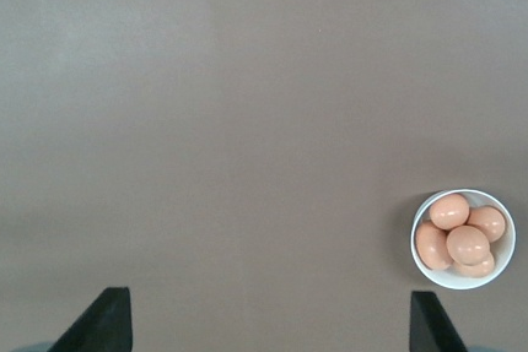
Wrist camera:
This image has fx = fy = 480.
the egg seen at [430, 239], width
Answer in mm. 34
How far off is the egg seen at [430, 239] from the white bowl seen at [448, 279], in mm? 51
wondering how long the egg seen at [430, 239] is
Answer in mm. 53
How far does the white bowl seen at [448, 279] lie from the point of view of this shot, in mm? 541
